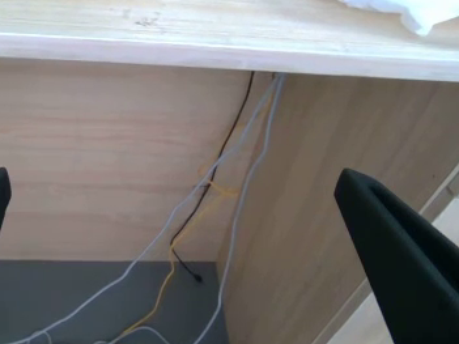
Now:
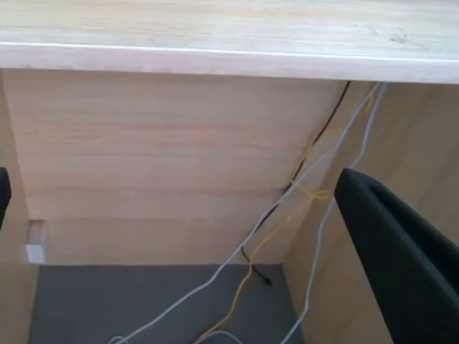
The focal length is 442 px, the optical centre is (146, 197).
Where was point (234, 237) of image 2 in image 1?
[163, 234]
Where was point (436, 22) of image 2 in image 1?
[181, 7]
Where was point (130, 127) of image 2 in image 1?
[39, 120]
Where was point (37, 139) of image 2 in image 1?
out of view
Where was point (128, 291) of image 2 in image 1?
[57, 285]
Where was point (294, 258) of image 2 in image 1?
[222, 256]
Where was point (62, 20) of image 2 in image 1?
out of view
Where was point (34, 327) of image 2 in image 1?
out of view
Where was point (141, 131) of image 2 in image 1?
[52, 124]
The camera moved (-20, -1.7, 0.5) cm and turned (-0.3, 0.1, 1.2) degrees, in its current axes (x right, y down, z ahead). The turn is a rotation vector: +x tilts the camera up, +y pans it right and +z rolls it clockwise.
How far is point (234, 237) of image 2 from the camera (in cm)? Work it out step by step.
Same point in image 1: (163, 234)
Lens distortion: small
With the camera's turn undone = (163, 234) rotated by (0.3, -0.1, -1.2) degrees = (163, 231)
Disparity in x = 163 - 234 = -71 px
Pixels from centre = 163 - 146 = 17 px
Depth = (focal length * move right - pixels from centre * move ahead) / disparity = (442 * (-20) - 17 * 0.5) / (-71) = (-8840 - 8.5) / (-71) = -8848.5 / (-71) = 124.6 cm
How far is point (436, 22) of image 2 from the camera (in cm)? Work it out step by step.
Same point in image 1: (181, 7)
Lens distortion: small
With the camera's turn undone = (181, 7) rotated by (0.3, -0.1, -1.2) degrees = (176, 4)
Disparity in x = 176 - 436 = -260 px
Pixels from centre = 176 - 146 = 30 px
Depth = (focal length * move right - pixels from centre * move ahead) / disparity = (442 * (-20) - 30 * 0.5) / (-260) = (-8840 - 15) / (-260) = -8855 / (-260) = 34.1 cm
